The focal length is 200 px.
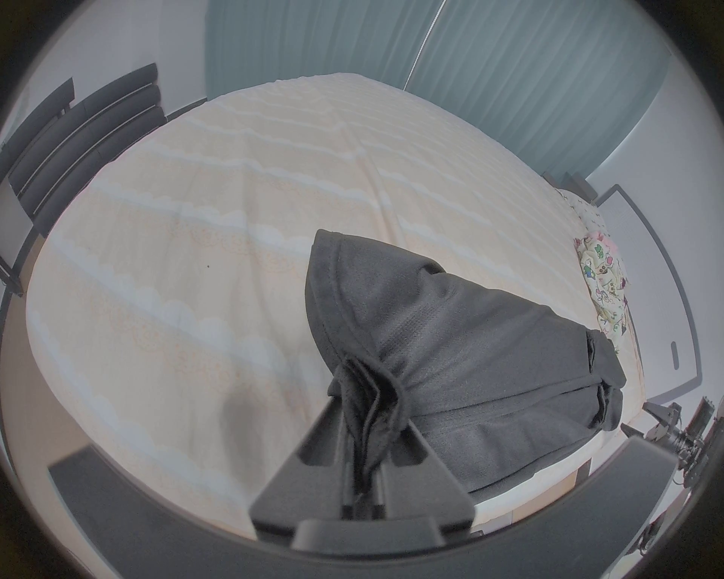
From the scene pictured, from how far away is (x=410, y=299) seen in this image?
0.477 feet

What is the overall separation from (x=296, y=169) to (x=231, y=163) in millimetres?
71

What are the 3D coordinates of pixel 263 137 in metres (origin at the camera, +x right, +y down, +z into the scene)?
(-0.121, -0.189, 0.190)

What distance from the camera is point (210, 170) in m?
0.145

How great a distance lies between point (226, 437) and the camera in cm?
7.1

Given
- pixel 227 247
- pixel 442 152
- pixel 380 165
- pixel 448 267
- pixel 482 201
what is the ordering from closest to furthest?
pixel 227 247 → pixel 448 267 → pixel 380 165 → pixel 482 201 → pixel 442 152

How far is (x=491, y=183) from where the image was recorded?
0.328 meters

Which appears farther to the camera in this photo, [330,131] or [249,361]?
[330,131]

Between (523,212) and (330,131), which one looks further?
(523,212)

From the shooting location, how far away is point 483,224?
226 millimetres

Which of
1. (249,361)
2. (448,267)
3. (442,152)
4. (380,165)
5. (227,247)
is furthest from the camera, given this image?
(442,152)

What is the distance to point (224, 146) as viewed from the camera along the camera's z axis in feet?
0.543

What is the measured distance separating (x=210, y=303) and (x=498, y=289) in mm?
245

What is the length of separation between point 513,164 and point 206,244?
1.041 m

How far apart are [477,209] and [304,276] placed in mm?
253

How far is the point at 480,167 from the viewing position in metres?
0.358

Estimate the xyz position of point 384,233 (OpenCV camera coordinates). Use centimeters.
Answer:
(2.0, -4.8, 16.2)

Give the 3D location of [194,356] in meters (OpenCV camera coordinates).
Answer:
(-0.090, 0.036, 0.082)

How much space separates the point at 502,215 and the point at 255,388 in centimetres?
38.1

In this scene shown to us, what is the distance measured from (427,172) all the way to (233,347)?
0.982ft

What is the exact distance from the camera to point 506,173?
1.447 feet

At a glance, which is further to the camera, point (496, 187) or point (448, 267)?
point (496, 187)

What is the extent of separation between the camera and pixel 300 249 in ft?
0.437
